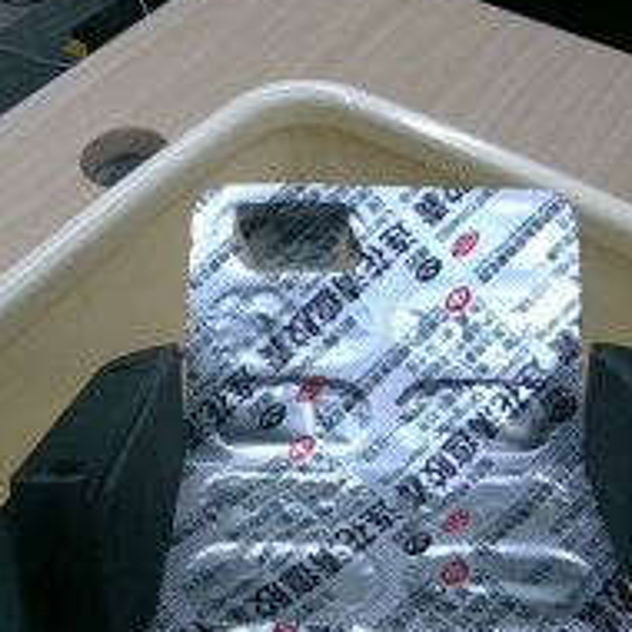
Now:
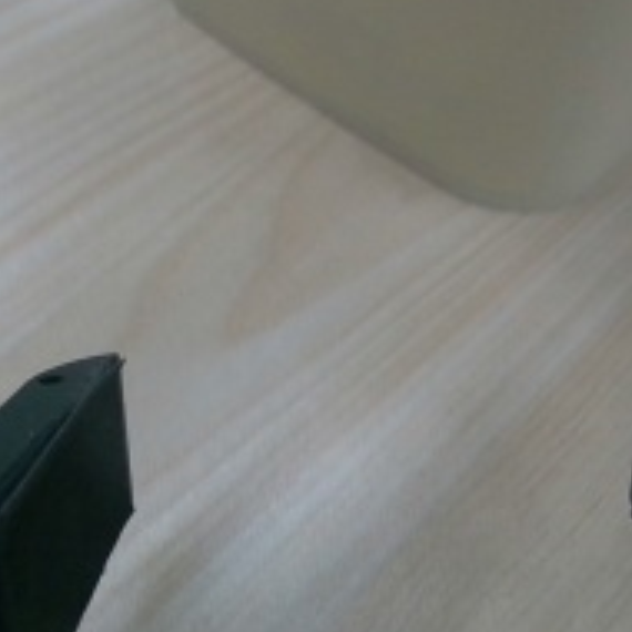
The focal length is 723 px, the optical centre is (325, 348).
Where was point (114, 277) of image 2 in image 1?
out of view
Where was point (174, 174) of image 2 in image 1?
out of view
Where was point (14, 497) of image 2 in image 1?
on the gripper
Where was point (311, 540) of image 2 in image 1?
out of view
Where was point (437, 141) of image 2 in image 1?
out of view
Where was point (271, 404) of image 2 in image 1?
out of view
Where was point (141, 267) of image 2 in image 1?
out of view
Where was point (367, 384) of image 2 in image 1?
out of view
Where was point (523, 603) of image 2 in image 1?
out of view
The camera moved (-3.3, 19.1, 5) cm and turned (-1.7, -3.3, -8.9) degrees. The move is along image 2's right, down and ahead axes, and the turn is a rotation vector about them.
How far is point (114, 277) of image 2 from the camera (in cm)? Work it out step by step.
In image 1: out of view, so can't triangulate
Depth ≈ 15.3 cm
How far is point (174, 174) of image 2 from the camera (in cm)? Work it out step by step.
In image 1: out of view, so can't triangulate
Depth ≈ 17.0 cm
